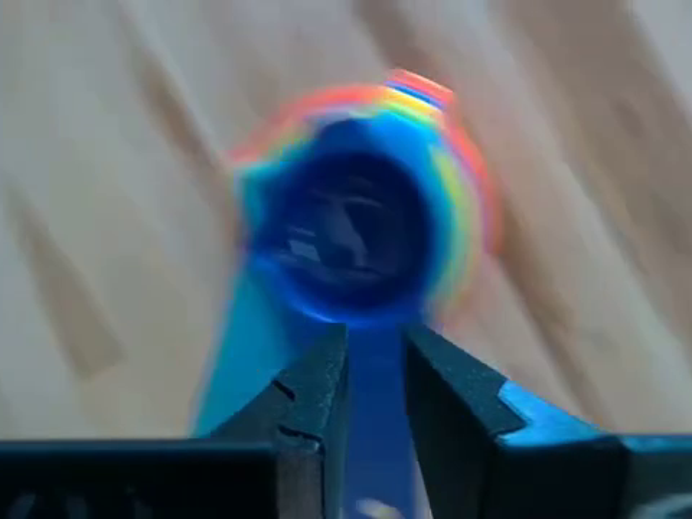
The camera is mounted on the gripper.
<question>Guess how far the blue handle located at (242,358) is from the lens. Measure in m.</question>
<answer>Its depth is about 0.150 metres.</answer>
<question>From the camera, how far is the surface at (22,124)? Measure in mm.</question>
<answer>I'd estimate 236 millimetres.</answer>
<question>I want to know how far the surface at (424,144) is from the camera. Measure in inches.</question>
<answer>Around 5.1 inches.</answer>
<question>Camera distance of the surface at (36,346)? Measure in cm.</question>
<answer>Somewhere near 24.7 centimetres.</answer>
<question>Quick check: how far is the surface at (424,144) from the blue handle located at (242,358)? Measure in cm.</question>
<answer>That's roughly 8.6 centimetres.</answer>
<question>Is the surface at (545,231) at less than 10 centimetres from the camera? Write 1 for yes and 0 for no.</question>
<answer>0</answer>
